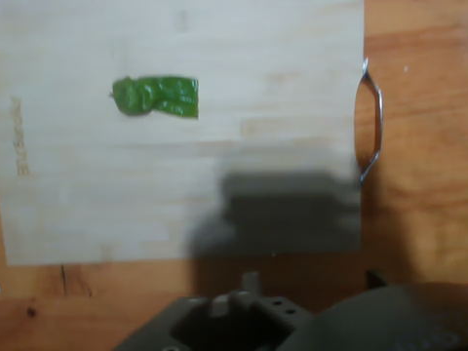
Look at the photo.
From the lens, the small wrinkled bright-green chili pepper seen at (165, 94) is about 379 millimetres away.
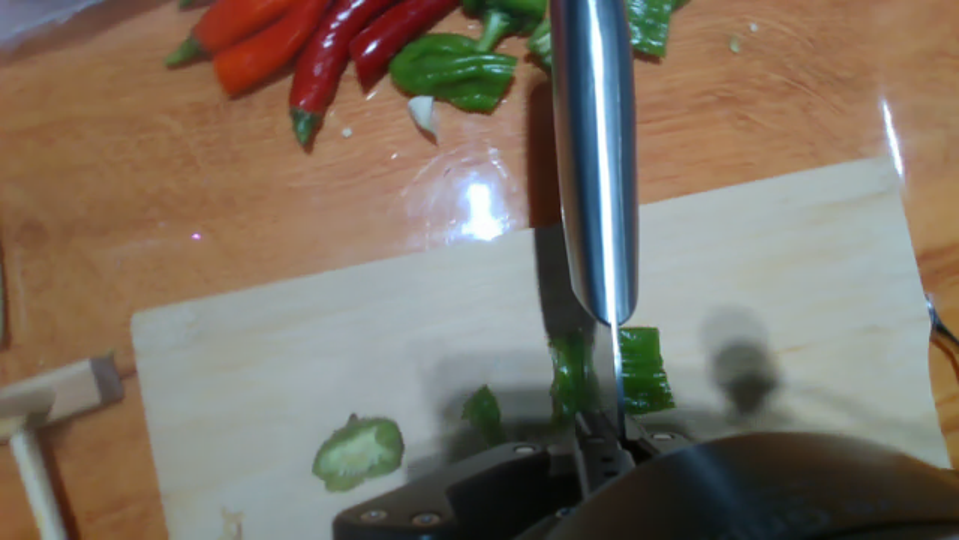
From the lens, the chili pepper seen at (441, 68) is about 297 millimetres away.
